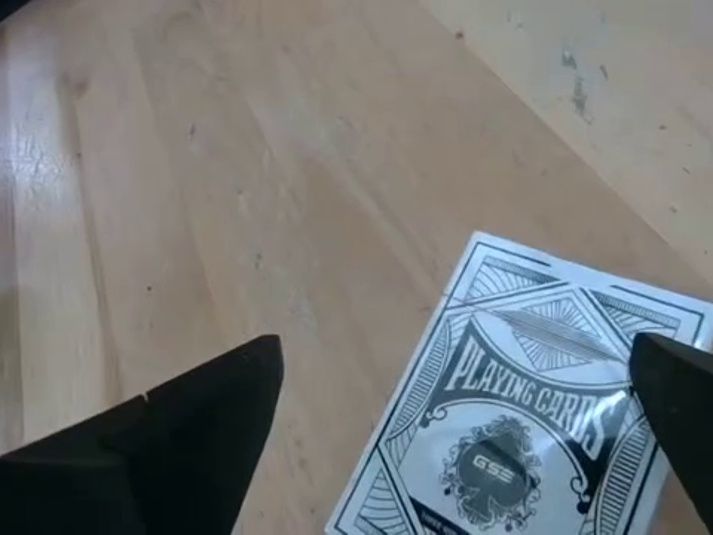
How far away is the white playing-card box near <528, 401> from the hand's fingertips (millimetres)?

Around 35 mm, I'd say.

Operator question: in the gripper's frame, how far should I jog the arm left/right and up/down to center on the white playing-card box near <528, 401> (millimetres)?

Move 22 mm right and 24 mm down.

